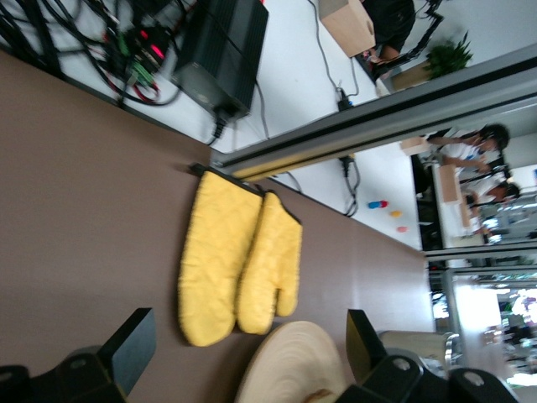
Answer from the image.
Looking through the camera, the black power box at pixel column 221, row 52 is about 473mm away.
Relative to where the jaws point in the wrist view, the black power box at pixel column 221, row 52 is 257mm up.
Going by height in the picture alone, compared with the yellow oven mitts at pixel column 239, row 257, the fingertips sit lower.
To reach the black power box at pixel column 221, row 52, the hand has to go left.
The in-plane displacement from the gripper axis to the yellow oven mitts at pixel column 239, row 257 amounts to 37mm left and 42mm down.
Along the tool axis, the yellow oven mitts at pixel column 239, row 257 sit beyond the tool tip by 313mm.
